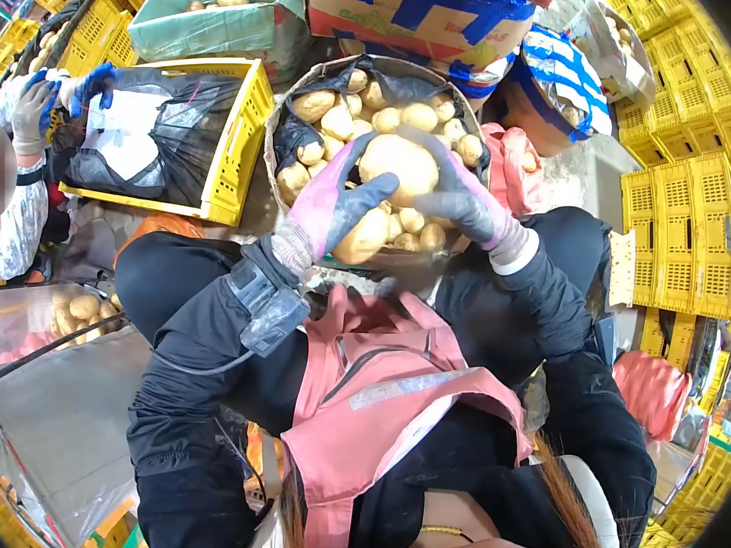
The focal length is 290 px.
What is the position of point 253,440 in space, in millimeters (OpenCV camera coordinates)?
(-223, 342, 483)

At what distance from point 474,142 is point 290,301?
1.657 ft

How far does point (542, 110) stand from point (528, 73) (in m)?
0.115

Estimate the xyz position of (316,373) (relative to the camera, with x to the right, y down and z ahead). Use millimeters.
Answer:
(-73, 150, 412)

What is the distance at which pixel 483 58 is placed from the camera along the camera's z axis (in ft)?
1.446

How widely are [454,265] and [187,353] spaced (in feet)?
1.954

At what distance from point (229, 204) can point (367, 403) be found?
0.576 meters

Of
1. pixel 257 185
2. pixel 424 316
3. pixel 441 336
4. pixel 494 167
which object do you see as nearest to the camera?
pixel 441 336

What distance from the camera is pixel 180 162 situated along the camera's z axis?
46.6cm

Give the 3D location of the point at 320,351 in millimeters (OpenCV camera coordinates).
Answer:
(-71, 124, 445)

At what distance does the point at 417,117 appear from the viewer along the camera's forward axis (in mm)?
536

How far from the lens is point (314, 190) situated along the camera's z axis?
28.5 cm

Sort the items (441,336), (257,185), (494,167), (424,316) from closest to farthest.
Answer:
(441,336), (424,316), (494,167), (257,185)

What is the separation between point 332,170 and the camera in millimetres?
292

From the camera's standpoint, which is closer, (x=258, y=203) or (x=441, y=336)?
(x=441, y=336)

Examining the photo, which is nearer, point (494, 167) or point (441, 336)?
point (441, 336)

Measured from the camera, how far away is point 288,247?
27.2 centimetres

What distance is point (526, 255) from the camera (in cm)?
30.4

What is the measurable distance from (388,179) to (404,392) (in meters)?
0.230

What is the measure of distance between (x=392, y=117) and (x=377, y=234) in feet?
1.326

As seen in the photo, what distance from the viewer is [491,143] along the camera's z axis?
2.153 feet

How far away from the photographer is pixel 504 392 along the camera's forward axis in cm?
27.4
